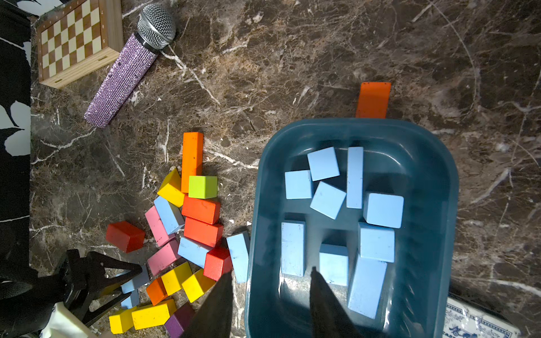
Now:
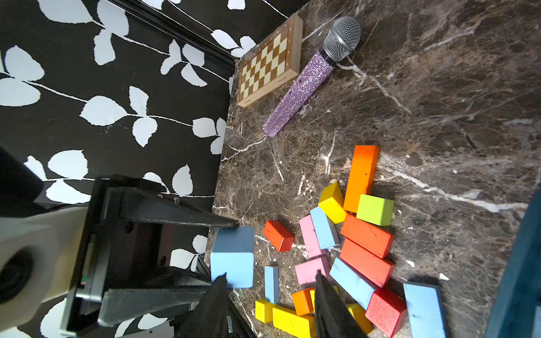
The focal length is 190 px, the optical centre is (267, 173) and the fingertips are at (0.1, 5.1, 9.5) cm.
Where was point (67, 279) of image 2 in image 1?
out of view
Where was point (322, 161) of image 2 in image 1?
[161, 150]
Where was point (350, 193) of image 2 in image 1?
[184, 176]
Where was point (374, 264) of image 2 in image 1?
[207, 231]
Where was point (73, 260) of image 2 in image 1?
out of view
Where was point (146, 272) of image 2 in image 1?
out of view
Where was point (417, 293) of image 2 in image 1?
[234, 241]
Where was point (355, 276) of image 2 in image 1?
[196, 246]
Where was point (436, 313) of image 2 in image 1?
[244, 249]
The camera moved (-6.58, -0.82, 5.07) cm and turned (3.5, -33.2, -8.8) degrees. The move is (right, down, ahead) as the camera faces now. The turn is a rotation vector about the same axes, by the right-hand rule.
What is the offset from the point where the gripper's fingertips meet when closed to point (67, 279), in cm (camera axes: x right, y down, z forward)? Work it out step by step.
Same point in image 1: out of view, so can't triangulate
Estimated depth: about 12.2 cm
Right of the camera: about -13.0 cm
Down from the camera: about 6.4 cm
Offset = (right, down, depth) - fingertips = (-13.0, 6.4, 12.2) - (0.1, 5.1, 9.5) = (-13.1, 1.3, 2.7) cm
Between the fingers? no
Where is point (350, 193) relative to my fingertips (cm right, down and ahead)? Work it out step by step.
Same point in image 1: (184, 176)
Lens distortion: small
With the camera's turn undone = (184, 176) rotated by (-3.5, 33.2, 8.8) degrees = (298, 184)
Shift in x = 298 - 350 = -52 px
Pixels from centre = 298 - 267 = 31 px
Depth = (focal length * move right - pixels from centre * move ahead) / shift = (190 * (-6.58) - 31 * 5.07) / (-52) = (-1250.2 - 157.17) / (-52) = -1407.37 / (-52) = 27.1 cm
Right of the camera: about 11.8 cm
Down from the camera: about 2.6 cm
Offset = (right, down, depth) - fingertips = (11.8, 2.6, 27.1) - (0.1, 5.1, 9.5) = (11.7, -2.5, 17.6) cm
Between the fingers? no
